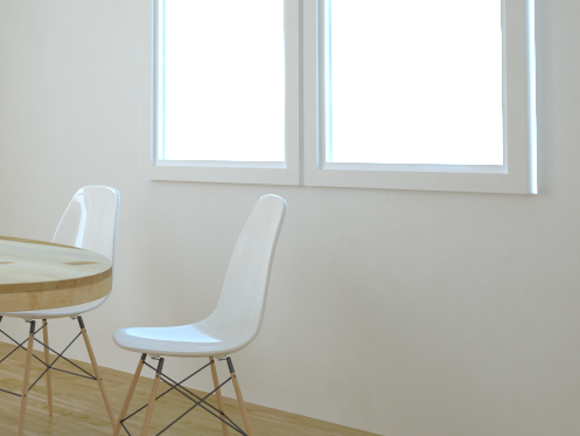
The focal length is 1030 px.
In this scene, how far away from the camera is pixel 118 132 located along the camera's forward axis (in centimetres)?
485

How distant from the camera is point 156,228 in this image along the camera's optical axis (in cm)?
471

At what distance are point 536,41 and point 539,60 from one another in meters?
0.06

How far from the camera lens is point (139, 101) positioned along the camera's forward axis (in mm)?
4747

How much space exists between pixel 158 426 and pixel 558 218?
1651mm

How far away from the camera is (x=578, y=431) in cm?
348

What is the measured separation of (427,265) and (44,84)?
2405 millimetres

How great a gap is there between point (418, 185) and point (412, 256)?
0.88ft

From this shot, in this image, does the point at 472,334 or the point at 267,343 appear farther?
the point at 267,343

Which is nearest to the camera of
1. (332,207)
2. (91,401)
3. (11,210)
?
(332,207)

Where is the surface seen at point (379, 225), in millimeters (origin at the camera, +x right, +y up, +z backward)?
(328, -21, -3916)

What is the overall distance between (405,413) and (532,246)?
80 cm

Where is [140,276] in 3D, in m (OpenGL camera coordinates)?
(-0.69, -0.27, -4.80)

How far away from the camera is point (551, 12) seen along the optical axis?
343cm

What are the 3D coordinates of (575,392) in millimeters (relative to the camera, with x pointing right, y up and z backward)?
(890, -536, -3473)

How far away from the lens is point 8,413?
4096 millimetres

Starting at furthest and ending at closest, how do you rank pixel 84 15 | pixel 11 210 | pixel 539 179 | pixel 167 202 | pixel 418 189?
pixel 11 210, pixel 84 15, pixel 167 202, pixel 418 189, pixel 539 179

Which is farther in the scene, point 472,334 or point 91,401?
point 91,401

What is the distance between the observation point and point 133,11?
4.75 metres

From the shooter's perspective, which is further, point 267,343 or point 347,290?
point 267,343

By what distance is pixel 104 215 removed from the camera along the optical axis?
389cm

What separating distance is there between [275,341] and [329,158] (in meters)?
0.79

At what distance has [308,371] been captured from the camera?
417 centimetres
